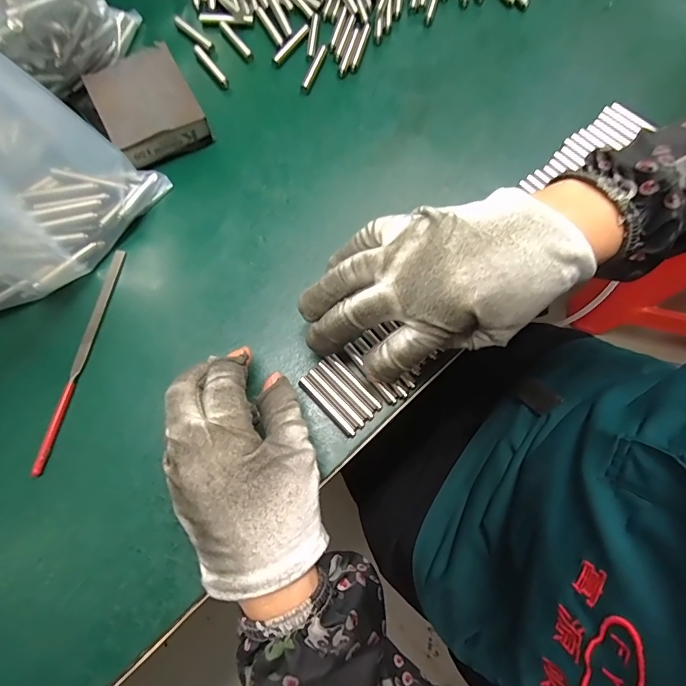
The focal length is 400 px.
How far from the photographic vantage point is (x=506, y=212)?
214 millimetres

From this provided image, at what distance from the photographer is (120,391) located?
26.5 centimetres

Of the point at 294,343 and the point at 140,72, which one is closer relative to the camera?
the point at 294,343

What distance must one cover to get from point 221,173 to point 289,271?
0.338 feet

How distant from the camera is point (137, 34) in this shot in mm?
369

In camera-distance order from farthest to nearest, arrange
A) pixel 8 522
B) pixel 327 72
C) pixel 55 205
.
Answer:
1. pixel 327 72
2. pixel 55 205
3. pixel 8 522

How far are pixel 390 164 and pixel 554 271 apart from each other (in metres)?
0.170

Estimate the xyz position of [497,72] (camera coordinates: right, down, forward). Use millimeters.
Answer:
(133, -233, 347)

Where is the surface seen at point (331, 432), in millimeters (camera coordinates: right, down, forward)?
(-7, 57, 256)

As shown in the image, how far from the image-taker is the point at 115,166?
0.946 ft

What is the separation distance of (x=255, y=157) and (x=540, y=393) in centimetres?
32.2

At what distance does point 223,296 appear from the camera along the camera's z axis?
0.932 feet

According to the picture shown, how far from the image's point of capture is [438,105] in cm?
33.5

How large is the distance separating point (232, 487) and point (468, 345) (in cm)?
14.6

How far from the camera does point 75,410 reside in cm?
26.0

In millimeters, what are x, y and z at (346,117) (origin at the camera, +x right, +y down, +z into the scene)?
(3, -184, 329)

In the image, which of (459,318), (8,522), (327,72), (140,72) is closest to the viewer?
(459,318)

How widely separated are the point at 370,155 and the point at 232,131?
11.6 cm

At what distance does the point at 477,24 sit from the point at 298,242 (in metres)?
0.275

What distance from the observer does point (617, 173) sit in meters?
0.206

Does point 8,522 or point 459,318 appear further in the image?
point 8,522

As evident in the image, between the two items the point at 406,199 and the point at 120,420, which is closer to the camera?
the point at 120,420

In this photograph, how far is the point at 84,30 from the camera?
304mm
